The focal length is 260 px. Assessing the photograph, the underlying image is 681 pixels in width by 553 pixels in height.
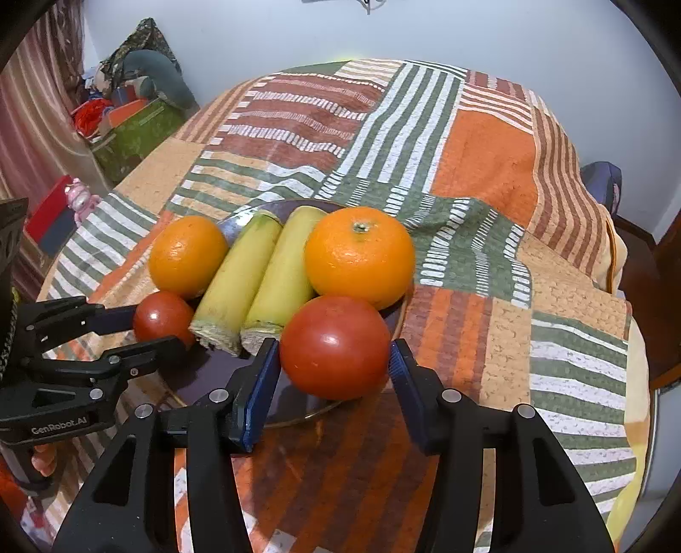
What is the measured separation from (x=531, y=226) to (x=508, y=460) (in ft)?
0.78

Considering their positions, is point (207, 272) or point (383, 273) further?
point (207, 272)

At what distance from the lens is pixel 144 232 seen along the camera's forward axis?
27.2 centimetres

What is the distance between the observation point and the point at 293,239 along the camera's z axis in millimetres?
178

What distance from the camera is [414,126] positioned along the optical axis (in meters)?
0.27

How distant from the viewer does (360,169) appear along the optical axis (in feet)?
0.87

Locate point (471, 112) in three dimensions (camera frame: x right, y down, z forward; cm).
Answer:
(18.7, -22.8, 26.5)

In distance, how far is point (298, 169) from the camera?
0.27 meters

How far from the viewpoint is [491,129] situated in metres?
0.24

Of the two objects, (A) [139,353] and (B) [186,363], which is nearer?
(A) [139,353]

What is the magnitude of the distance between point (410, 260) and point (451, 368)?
0.07 m

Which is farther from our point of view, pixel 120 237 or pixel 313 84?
pixel 313 84

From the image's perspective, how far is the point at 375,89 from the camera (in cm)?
30.0

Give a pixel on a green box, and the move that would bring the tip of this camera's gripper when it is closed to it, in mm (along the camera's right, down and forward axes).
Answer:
(136,132), offset (-981, -784, 750)

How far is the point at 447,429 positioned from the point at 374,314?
0.06 metres

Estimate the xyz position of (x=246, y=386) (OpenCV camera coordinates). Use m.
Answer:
(-0.028, 0.035, 0.079)

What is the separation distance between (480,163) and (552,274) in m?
0.14

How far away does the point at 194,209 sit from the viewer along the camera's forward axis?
0.28m
